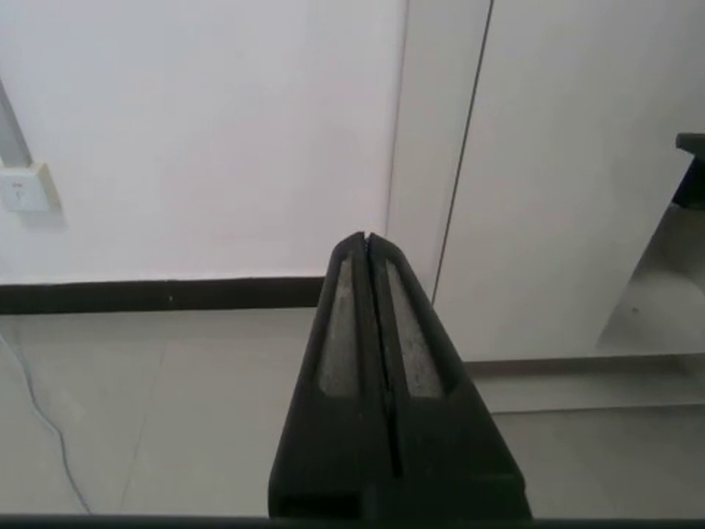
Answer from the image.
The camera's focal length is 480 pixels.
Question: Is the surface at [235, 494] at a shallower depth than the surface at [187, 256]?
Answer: yes

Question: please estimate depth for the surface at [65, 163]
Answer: 58.2 centimetres

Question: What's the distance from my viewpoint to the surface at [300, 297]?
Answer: 73.3 centimetres

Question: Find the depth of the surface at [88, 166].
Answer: 58.9 centimetres

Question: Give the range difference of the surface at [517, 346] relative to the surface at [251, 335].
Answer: -13.6 centimetres

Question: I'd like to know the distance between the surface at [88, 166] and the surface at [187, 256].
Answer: 17.4 centimetres

